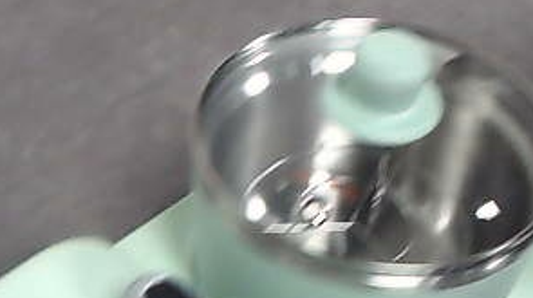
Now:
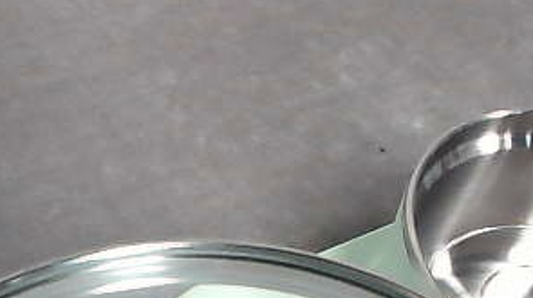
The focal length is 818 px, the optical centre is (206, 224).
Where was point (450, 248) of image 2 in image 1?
[257, 186]
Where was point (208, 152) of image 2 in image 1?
[37, 162]
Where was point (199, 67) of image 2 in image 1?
[14, 86]
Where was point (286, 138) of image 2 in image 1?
[110, 132]
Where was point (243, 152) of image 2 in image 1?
[71, 155]
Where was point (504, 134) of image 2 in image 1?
[274, 69]
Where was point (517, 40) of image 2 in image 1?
out of view
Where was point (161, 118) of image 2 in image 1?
out of view
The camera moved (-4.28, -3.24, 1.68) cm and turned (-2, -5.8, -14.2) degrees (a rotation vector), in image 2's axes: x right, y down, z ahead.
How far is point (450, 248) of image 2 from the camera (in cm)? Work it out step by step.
Match in image 1: (257, 186)
Lens distortion: small
Without the rotation = (257, 186) rotated by (2, 5.8, 14.2) degrees = (352, 181)
Disparity in x = 352 - 450 = -98 px
Pixels from centre = 352 - 206 = 146 px
Depth = (focal length * move right - pixels from centre * move ahead) / disparity = (818 * (-4.28) - 146 * 1.68) / (-98) = (-3501.04 - 245.28) / (-98) = -3746.32 / (-98) = 38.2 cm
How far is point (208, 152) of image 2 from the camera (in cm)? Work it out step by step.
Match in image 1: (37, 162)
Lens distortion: small
Without the rotation = (37, 162) rotated by (2, 5.8, 14.2) degrees = (144, 105)
Disparity in x = 144 - 208 = -64 px
Pixels from centre = 144 - 206 = -62 px
Depth = (focal length * move right - pixels from centre * move ahead) / disparity = (818 * (-4.28) - (-62) * 1.68) / (-64) = (-3501.04 - (-104.16)) / (-64) = -3396.88 / (-64) = 53.1 cm
